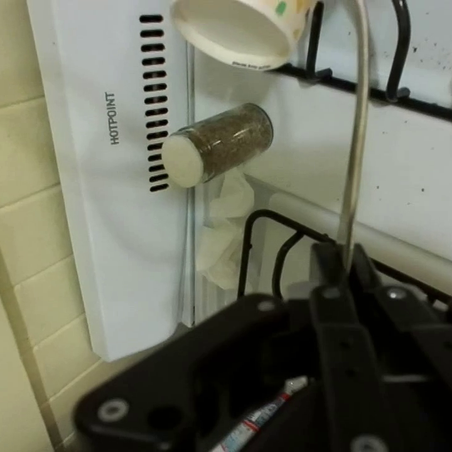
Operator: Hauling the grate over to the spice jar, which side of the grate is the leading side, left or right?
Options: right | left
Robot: left
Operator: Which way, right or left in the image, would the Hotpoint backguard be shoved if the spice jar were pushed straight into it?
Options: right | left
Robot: left
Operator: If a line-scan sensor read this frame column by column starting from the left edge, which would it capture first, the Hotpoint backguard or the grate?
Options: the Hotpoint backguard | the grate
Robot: the Hotpoint backguard
